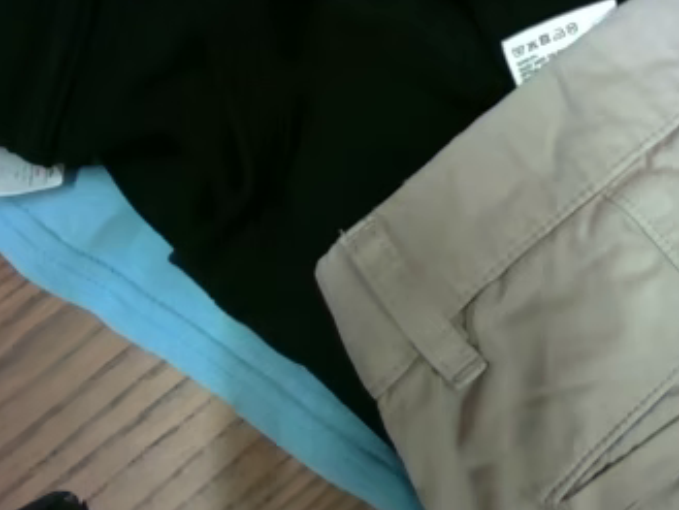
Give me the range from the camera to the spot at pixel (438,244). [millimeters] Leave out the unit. 188
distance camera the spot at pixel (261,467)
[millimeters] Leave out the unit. 220
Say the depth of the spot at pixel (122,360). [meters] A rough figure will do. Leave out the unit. 0.22
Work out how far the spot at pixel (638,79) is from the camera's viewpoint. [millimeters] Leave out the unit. 187
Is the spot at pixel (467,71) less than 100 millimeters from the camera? no
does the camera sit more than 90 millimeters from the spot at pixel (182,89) yes
